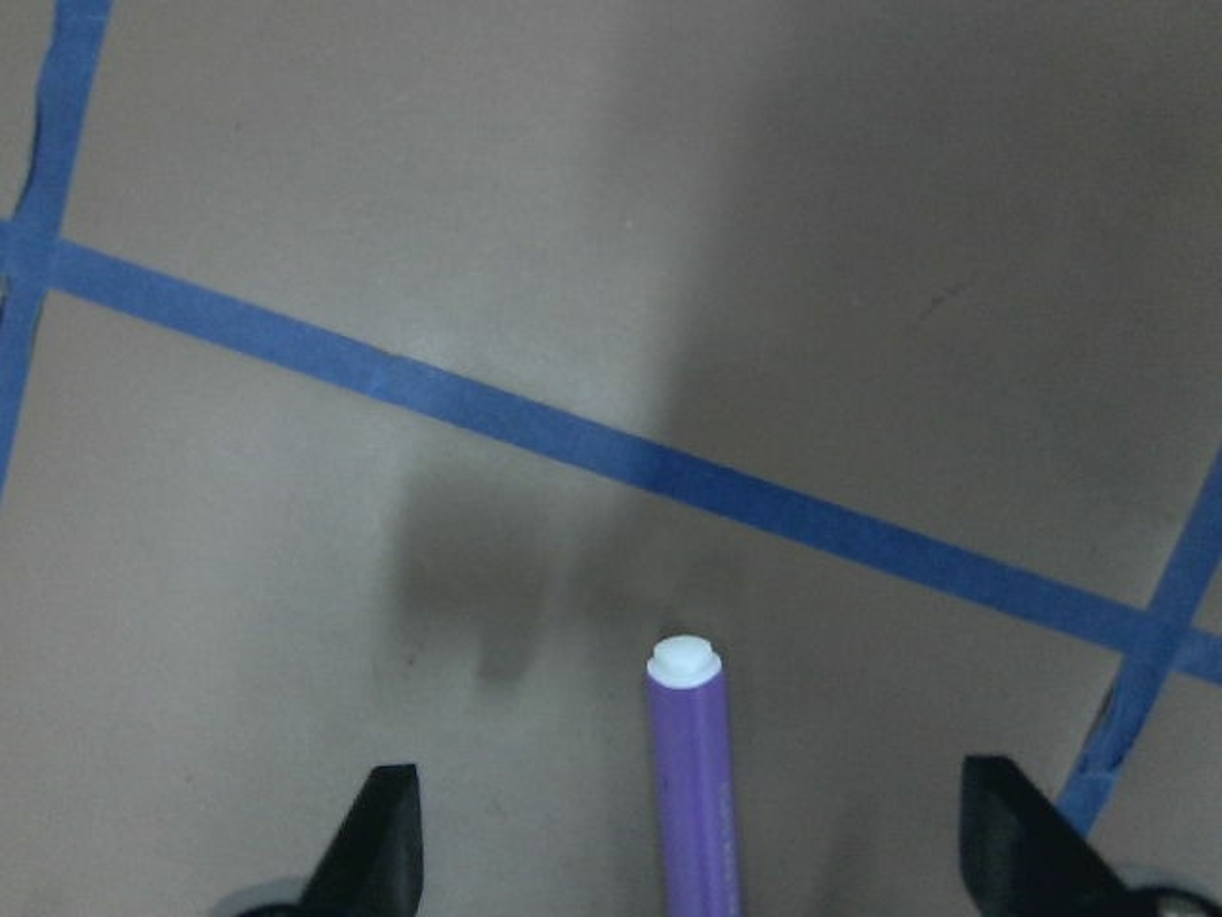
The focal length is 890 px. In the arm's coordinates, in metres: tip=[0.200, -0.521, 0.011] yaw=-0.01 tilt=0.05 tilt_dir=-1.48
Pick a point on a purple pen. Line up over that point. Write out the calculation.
Purple pen: at (690, 715)
Spot straight below the gripper: (678, 732)
Error right in the image ≈ 0.003 m
Error up in the image ≈ 0.004 m
Image right, in the arm's axes = (cos(yaw), sin(yaw)) = (cos(-0.01), sin(-0.01)) = (1.000, -0.010)
Image up, in the arm's axes = (-sin(yaw), cos(yaw)) = (0.010, 1.000)
Move = error right × image right + error up × image up = 0.003 × (1.000, -0.010) + 0.004 × (0.010, 1.000) = (0.003, 0.004) m
New position = tip + move = (0.200, -0.521) + (0.003, 0.004) = (0.203, -0.517) m
Distance to move = √(0.003² + 0.004²) = 0.005 m
Lined up before moving (within 0.02 m)? 0.005 < 0.02, so yes
